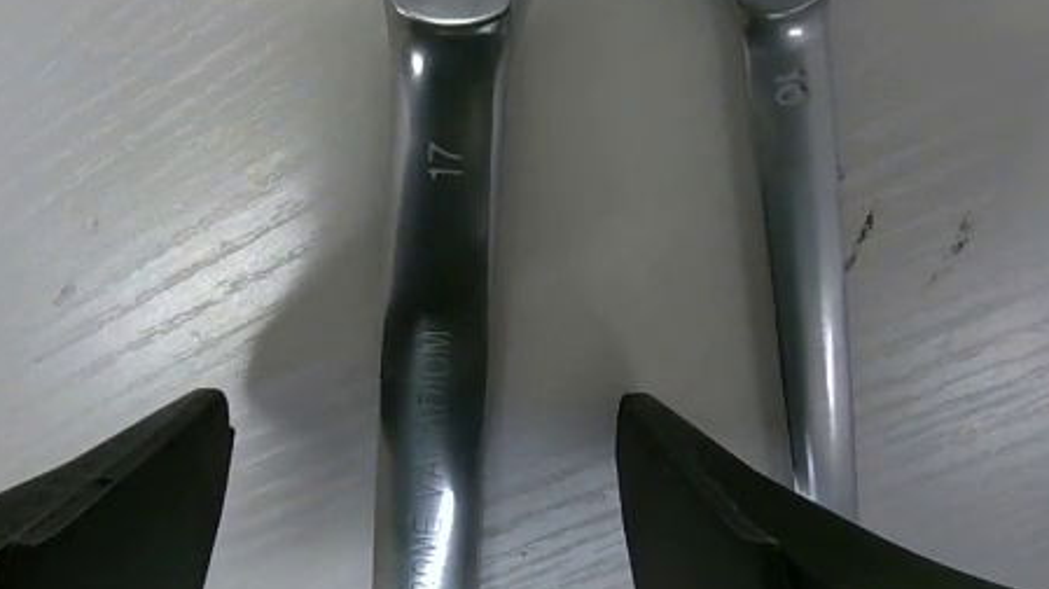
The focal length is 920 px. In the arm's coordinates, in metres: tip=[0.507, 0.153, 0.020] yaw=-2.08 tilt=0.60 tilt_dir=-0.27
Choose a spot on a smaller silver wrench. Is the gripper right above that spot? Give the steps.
Smaller silver wrench: pixel (804, 213)
Going straight down, the gripper lands at: (419, 414)
Offset right in the image ~ 0.057 m
Offset up in the image ~ 0.034 m
Image right, in the arm's axes = (cos(yaw), sin(yaw)) = (cos(-2.08), sin(-2.08)) = (-0.487, -0.873)
Image up, in the arm's axes = (-sin(yaw), cos(yaw)) = (0.873, -0.487)
Move = offset right * image right + offset up * image up = 0.057 * (-0.487, -0.873) + 0.034 * (0.873, -0.487) = (0.002, -0.066) m
New position = tip + move = (0.507, 0.153) + (0.002, -0.066) = (0.509, 0.087) m
Distance to move = sqrt(0.002**2 + (-0.066)**2) = 0.066 m
Lined up (within 0.02 m)? 0.066 >= 0.02, so no
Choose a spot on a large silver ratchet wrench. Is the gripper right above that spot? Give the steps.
Large silver ratchet wrench: pixel (440, 351)
Going straight down, the gripper lands at: (419, 414)
Offset right in the image ~ 0.004 m
Offset up in the image ~ 0.011 m
Image right, in the arm's axes = (cos(yaw), sin(yaw)) = (cos(-2.08), sin(-2.08)) = (-0.487, -0.873)
Image up, in the arm's axes = (-sin(yaw), cos(yaw)) = (0.873, -0.487)
Move = offset right * image right + offset up * image up = 0.004 * (-0.487, -0.873) + 0.011 * (0.873, -0.487) = (0.008, -0.009) m
New position = tip + move = (0.507, 0.153) + (0.008, -0.009) = (0.515, 0.144) m
Distance to move = sqrt(0.008**2 + (-0.009)**2) = 0.012 m
Lined up (within 0.02 m)? 0.012 < 0.02, so yes
